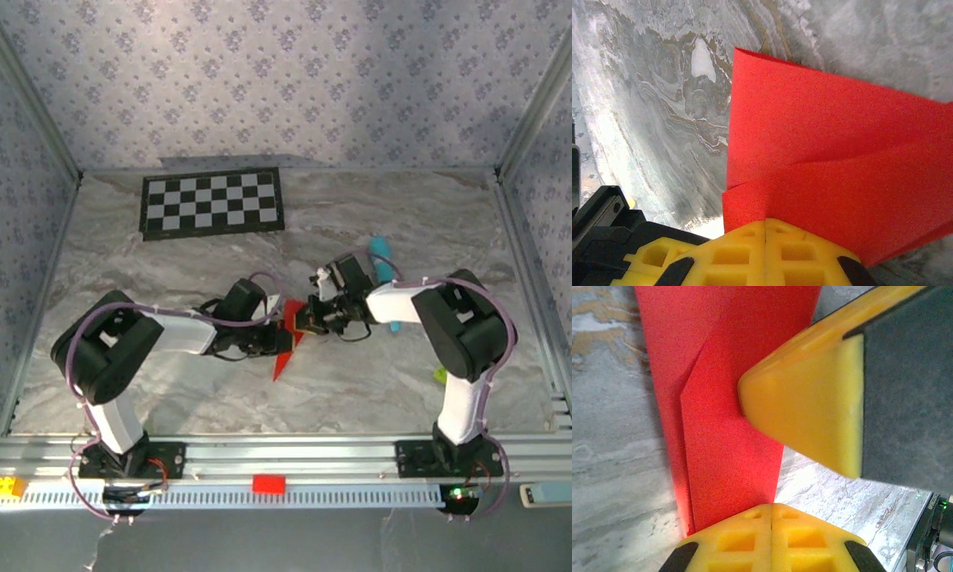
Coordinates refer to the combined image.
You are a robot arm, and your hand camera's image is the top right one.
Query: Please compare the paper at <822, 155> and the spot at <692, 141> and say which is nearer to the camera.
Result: The paper at <822, 155>.
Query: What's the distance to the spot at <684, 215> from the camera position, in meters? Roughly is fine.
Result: 0.17 m.
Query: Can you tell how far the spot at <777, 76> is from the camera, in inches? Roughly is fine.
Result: 3 in.
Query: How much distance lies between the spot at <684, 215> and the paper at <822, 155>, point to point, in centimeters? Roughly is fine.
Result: 14 cm.
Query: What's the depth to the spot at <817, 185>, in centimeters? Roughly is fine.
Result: 7 cm.
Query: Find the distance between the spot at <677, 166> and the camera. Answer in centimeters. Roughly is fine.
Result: 16 cm.
